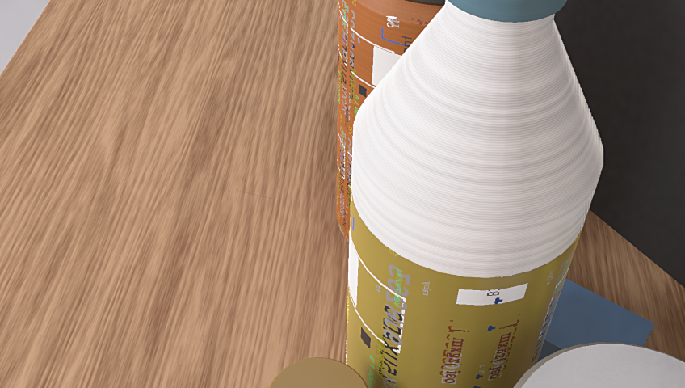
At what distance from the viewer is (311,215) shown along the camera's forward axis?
0.382 metres

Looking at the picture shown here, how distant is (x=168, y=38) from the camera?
487 millimetres

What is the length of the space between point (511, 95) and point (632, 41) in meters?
0.166

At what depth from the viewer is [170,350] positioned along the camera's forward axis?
1.072ft

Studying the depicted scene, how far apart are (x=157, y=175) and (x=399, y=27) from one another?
18.3 cm

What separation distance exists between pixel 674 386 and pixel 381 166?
96mm

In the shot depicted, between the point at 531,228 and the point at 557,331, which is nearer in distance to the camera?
the point at 531,228

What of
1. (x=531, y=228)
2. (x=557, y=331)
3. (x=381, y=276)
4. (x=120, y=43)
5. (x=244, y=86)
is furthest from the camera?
(x=120, y=43)

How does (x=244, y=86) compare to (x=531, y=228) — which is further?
(x=244, y=86)

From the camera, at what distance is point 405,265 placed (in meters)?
0.213

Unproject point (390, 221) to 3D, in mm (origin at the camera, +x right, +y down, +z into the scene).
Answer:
(13, 7, 207)

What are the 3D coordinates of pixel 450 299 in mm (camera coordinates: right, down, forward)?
(29, 29, 215)

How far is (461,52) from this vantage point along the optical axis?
7.26 inches

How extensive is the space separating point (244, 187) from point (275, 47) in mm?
122

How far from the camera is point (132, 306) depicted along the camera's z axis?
342 millimetres

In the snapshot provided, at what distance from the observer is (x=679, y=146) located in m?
0.325

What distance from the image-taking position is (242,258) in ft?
1.189

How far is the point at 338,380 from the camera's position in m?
0.247

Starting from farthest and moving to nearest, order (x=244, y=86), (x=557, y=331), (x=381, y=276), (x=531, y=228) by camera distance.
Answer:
(x=244, y=86) → (x=557, y=331) → (x=381, y=276) → (x=531, y=228)

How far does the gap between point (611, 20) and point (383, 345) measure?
177mm

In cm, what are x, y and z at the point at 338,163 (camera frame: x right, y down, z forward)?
(-0.2, -1.3, 34.6)

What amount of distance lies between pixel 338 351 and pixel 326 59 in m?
0.207
